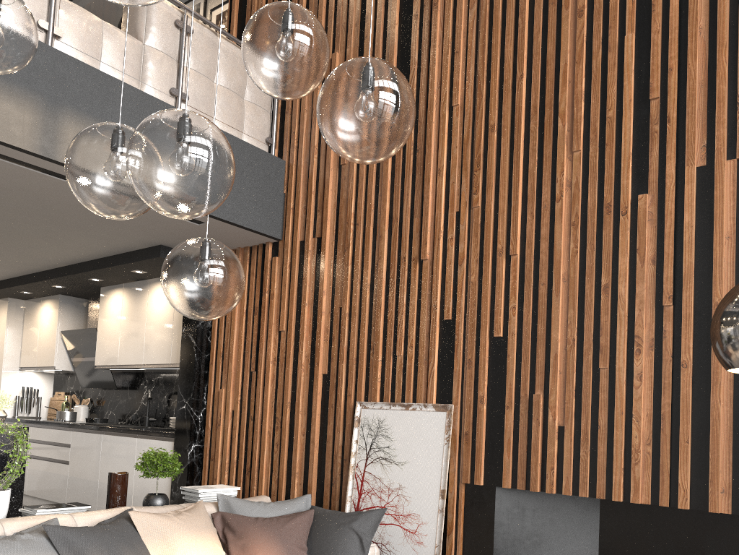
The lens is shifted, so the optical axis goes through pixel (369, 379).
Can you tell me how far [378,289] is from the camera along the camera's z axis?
410cm

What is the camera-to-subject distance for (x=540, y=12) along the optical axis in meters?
3.56

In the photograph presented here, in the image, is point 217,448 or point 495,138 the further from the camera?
point 217,448

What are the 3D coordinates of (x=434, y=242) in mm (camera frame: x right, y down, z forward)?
(398, -850, 3896)

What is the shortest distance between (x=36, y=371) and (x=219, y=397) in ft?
12.4

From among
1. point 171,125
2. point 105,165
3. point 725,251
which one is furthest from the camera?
point 725,251

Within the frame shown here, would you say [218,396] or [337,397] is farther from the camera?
[218,396]

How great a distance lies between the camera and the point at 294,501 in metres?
3.86

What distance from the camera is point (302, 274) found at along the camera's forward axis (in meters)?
4.59

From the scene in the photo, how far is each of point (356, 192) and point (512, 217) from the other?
48.9 inches

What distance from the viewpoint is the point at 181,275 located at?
1727mm

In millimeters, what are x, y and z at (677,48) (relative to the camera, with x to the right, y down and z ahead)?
(1497, -1615, 3073)

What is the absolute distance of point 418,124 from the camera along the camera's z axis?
402 centimetres

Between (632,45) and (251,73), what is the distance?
242 cm

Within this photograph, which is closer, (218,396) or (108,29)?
(108,29)

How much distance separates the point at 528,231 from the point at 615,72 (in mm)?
890

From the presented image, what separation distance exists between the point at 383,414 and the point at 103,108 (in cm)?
242

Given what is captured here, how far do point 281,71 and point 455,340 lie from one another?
2.28 meters

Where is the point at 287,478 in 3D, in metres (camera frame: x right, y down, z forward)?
(-0.59, 0.70, 4.51)

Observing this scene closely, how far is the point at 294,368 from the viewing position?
456 centimetres

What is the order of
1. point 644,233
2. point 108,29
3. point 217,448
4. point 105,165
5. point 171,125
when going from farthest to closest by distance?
point 217,448 → point 108,29 → point 644,233 → point 105,165 → point 171,125

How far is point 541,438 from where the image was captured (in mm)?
3362

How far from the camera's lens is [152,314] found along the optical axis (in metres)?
5.84
